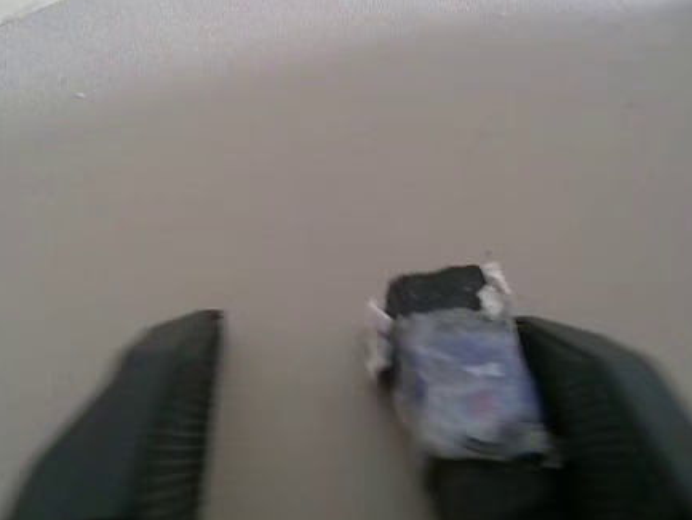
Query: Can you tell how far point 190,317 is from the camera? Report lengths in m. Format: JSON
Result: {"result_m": 0.101}
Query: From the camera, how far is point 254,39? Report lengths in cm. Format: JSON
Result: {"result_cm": 15.8}
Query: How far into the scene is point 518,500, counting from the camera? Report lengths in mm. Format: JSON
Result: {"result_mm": 77}
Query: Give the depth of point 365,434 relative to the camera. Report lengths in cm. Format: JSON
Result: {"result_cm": 9.2}
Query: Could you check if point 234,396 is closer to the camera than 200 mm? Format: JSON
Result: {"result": true}
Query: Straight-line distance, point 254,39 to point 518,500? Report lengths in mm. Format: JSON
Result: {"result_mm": 125}
